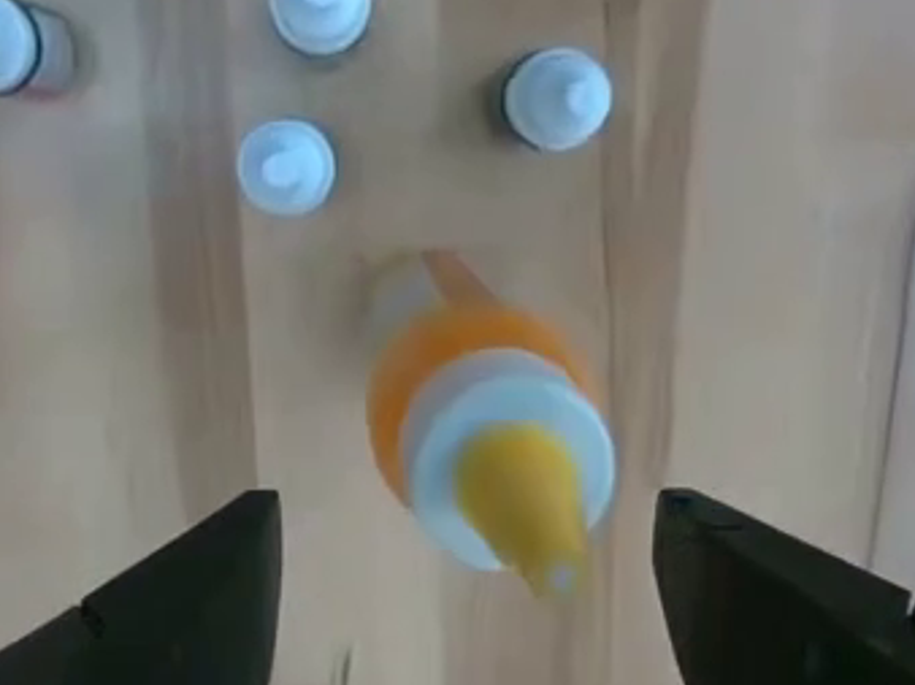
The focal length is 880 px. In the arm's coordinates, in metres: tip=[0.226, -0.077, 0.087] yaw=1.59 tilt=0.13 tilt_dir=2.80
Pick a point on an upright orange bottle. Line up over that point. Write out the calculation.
Upright orange bottle: at (483, 442)
Going straight down, the gripper lands at: (487, 539)
Error right in the picture ≈ -0.001 m
Error up in the picture ≈ 0.012 m
Picture right, in the arm's axes = (cos(yaw), sin(yaw)) = (cos(1.59), sin(1.59)) = (-0.019, 1.000)
Picture up, in the arm's axes = (-sin(yaw), cos(yaw)) = (-1.000, -0.019)
Move = error right × picture right + error up × picture up = -0.001 × (-0.019, 1.000) + 0.012 × (-1.000, -0.019) = (-0.012, -0.001) m
Target = tip + move = (0.226, -0.077) + (-0.012, -0.001) = (0.214, -0.078) m
Distance to move = √((-0.012)² + (-0.001)²) = 0.012 m
Already lined up (within 0.02 m)? 0.012 < 0.02, so yes
